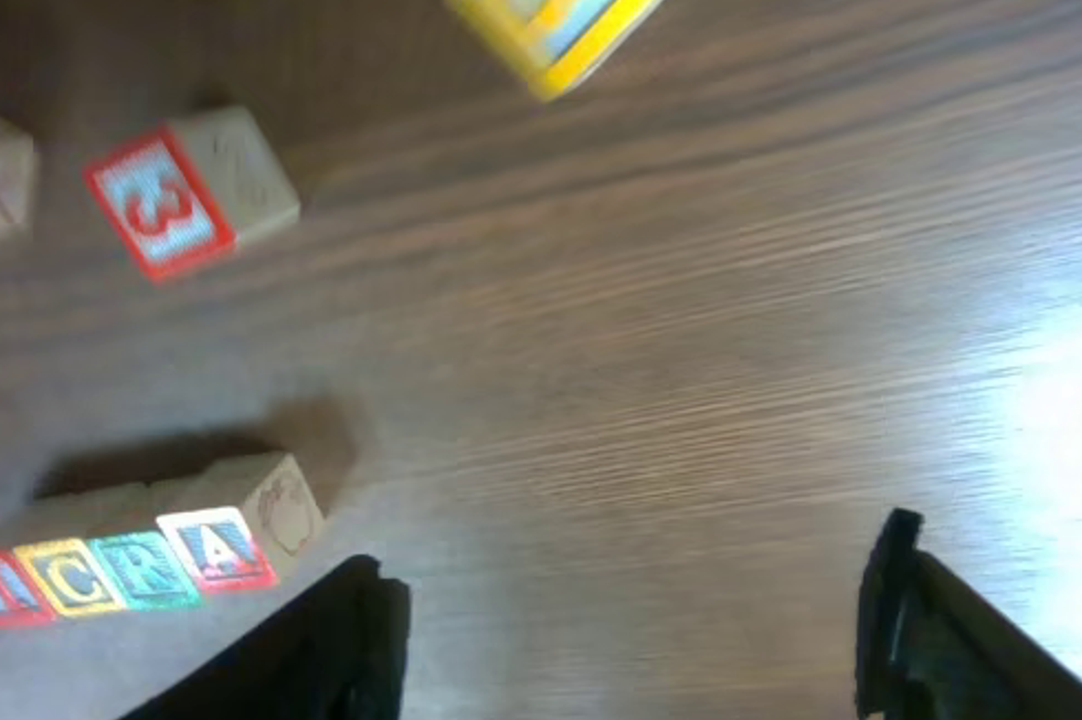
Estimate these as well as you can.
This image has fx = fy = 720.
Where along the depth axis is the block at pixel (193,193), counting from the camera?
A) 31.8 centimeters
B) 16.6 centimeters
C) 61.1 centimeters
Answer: B) 16.6 centimeters
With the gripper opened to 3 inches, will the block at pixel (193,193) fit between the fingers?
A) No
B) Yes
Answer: B) Yes
